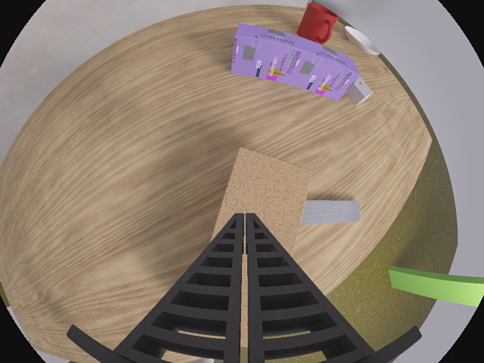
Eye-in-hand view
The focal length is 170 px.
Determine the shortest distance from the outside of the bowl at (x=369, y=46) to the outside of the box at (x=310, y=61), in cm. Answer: ~27 cm
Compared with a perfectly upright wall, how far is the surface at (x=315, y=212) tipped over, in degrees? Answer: ~90 deg
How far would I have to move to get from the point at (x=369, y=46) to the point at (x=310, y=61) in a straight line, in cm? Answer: ~46 cm
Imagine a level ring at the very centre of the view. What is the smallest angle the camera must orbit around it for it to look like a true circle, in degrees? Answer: ~13 deg
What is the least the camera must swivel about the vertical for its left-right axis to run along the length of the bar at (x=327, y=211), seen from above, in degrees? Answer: ~2 deg
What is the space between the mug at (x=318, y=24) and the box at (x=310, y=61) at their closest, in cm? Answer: ~10 cm
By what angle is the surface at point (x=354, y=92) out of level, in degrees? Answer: ~89 deg
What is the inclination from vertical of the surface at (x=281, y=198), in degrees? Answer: ~90 deg
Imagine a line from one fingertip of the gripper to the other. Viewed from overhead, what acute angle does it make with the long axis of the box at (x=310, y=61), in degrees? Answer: ~7 deg
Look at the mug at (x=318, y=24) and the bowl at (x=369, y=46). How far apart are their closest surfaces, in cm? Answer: ~13 cm
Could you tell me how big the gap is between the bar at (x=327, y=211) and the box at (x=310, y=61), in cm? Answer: ~17 cm
